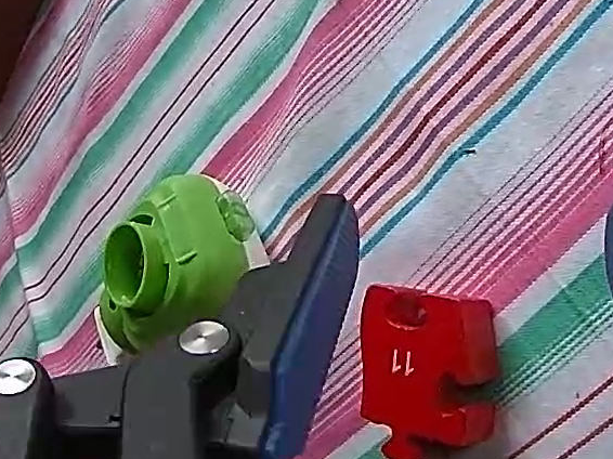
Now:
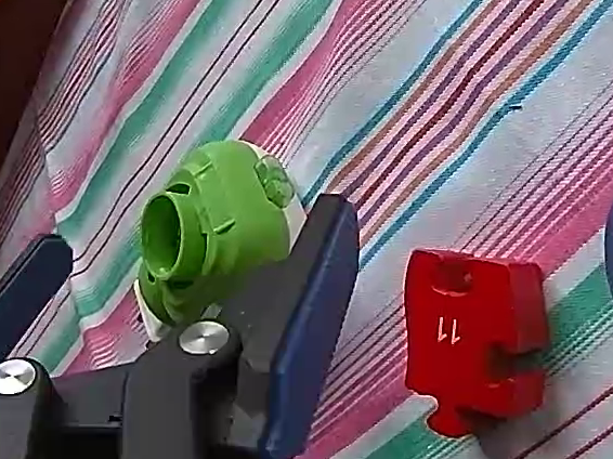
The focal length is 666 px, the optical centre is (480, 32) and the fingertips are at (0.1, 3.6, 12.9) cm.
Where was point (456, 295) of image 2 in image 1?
[409, 328]
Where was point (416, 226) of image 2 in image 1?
[373, 262]
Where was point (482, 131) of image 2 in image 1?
[437, 173]
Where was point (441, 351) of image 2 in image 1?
[395, 381]
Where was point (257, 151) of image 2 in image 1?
[218, 185]
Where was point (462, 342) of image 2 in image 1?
[416, 373]
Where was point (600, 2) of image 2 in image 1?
[552, 53]
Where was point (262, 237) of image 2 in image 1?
[223, 269]
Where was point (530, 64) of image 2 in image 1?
[484, 110]
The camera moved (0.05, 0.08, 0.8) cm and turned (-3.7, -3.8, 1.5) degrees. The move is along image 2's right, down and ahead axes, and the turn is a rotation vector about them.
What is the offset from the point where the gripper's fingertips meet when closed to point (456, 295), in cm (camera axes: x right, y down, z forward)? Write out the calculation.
Match in image 1: (409, 328)
Lens distortion: too large to triangulate
Depth ≈ 14.8 cm
Right of the camera ≈ -0.6 cm
Down from the camera ≈ 6.2 cm
Offset = (right, down, depth) - fingertips = (-0.6, 6.2, 14.8) - (0.1, 3.6, 12.9) = (-0.7, 2.6, 1.9) cm
Would closing now pinch that exact spot? no
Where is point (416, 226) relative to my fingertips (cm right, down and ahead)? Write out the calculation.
Match in image 1: (373, 262)
Lens distortion: too large to triangulate
Depth ≈ 17.6 cm
Right of the camera ≈ -1.7 cm
Down from the camera ≈ 5.3 cm
Offset = (right, down, depth) - fingertips = (-1.7, 5.3, 17.6) - (0.1, 3.6, 12.9) = (-1.8, 1.7, 4.7) cm
Would closing now pinch that exact spot? no
